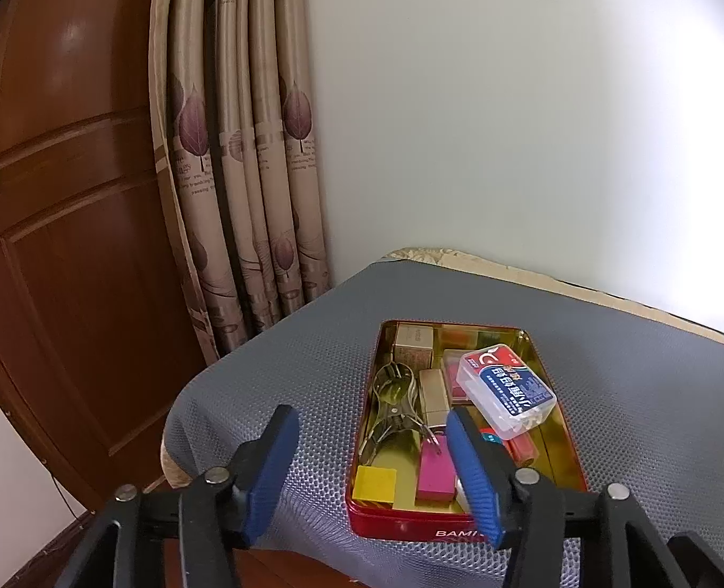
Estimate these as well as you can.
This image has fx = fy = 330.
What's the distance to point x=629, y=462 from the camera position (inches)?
8.3
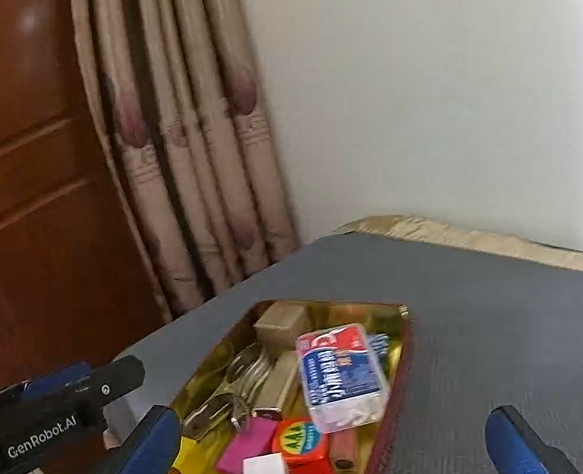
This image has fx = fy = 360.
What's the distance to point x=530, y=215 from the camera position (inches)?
20.0
